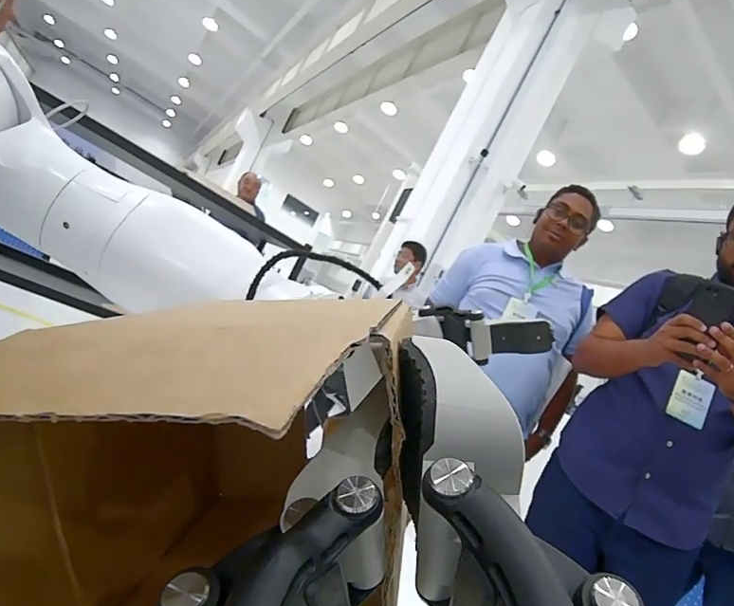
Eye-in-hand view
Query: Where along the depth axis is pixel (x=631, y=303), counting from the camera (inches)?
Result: 42.7 in
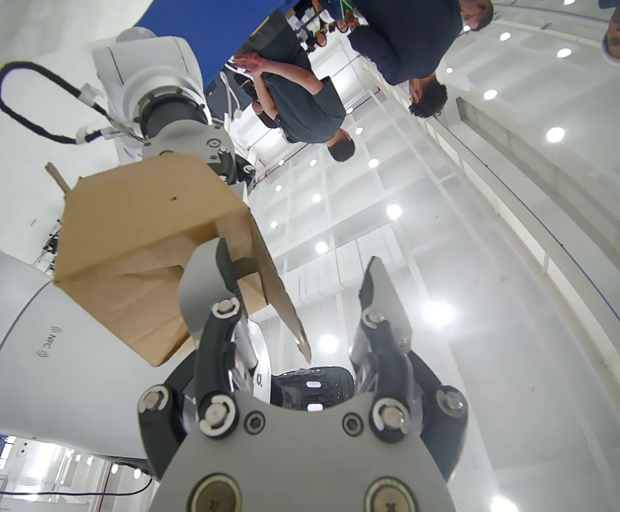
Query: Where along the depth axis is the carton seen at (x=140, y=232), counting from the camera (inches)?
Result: 3.9 in
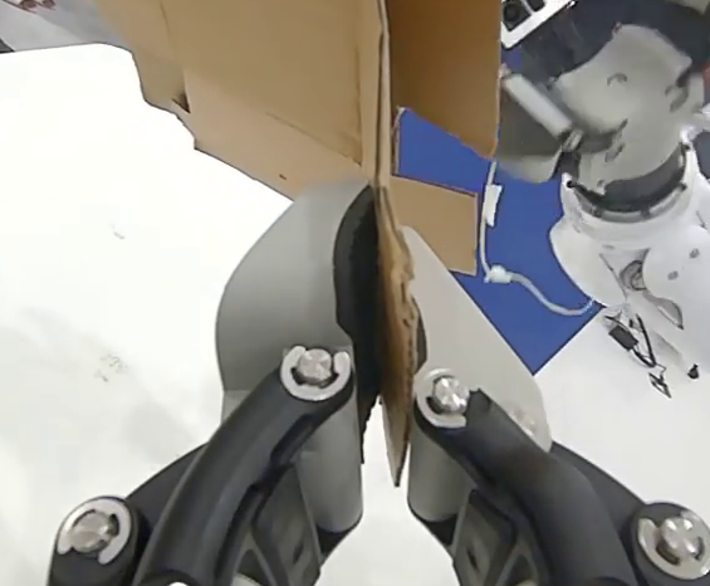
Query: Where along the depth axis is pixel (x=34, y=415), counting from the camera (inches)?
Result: 13.9 in
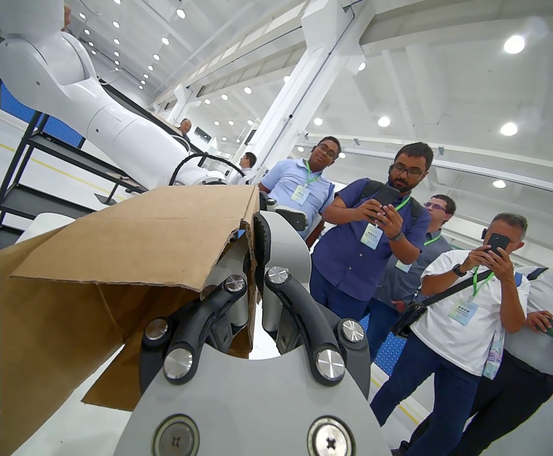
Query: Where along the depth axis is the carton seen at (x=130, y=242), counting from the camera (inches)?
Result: 3.4 in
